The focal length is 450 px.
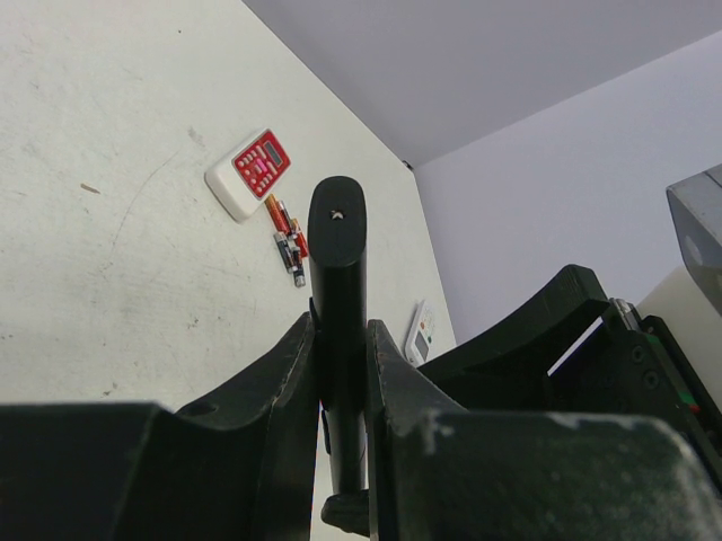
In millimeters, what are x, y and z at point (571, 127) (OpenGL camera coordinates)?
(424, 294, -876)

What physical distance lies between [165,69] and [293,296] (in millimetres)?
236

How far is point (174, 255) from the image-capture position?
0.33 metres

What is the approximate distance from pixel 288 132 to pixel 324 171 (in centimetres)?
7.6

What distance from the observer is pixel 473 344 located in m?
0.19

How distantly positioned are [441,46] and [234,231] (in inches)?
20.30

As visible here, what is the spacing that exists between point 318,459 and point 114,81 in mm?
354

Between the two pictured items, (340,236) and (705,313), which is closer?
(340,236)

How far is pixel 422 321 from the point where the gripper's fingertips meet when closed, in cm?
54.8

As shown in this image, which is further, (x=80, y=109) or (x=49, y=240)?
(x=80, y=109)

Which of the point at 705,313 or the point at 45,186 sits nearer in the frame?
the point at 705,313

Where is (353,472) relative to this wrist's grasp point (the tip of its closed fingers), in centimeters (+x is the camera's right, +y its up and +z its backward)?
(0.3, -5.5, -1.1)

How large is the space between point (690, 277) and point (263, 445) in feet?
0.50

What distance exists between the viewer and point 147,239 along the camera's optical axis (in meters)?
0.31

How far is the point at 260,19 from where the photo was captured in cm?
61.2

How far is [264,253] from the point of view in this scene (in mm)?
428

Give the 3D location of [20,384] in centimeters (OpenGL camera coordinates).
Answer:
(-16.9, -5.5, -21.9)

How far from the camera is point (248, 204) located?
40.5 cm

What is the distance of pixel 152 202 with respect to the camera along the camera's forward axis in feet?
1.08

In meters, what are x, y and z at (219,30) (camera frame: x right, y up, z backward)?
(-0.153, 0.269, -0.482)

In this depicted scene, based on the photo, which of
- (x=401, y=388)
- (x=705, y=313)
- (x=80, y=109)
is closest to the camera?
(x=401, y=388)

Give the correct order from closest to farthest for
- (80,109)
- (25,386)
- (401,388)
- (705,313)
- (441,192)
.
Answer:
(401,388)
(705,313)
(25,386)
(80,109)
(441,192)

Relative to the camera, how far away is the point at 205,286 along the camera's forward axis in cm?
34.8

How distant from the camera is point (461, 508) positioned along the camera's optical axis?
0.03 metres

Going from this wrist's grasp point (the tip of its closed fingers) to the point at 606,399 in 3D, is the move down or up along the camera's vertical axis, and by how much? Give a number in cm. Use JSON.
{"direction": "down", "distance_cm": 2.6}

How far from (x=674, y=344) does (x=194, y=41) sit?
18.56 inches

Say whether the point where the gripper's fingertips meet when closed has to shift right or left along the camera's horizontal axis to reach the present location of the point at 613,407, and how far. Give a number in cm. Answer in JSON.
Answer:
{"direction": "right", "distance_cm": 9.1}
